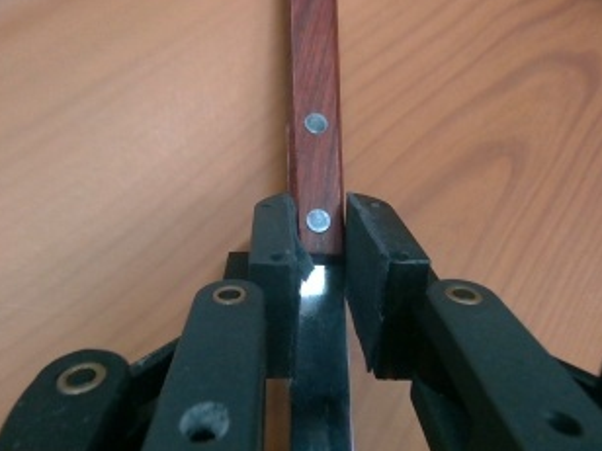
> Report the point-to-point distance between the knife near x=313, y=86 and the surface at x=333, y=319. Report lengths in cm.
about 6.0 cm
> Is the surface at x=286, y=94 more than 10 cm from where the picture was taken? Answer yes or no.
yes
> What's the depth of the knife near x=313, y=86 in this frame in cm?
about 11.1 cm
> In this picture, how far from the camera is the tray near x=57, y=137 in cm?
about 10.2 cm
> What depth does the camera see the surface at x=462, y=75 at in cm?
about 16.4 cm
